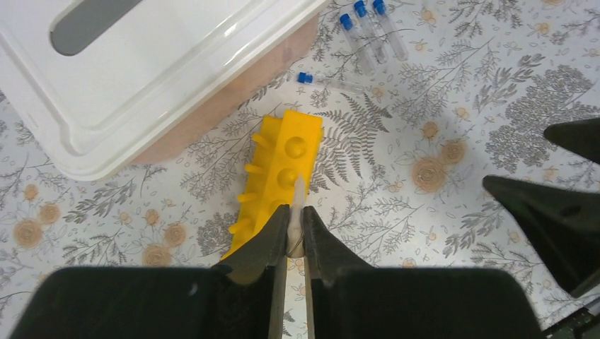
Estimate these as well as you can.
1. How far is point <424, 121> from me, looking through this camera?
38 cm
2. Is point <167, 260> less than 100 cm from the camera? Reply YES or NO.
YES
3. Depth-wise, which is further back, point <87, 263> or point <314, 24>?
Point <87, 263>
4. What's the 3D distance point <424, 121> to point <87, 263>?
48 cm
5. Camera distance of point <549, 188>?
16 cm
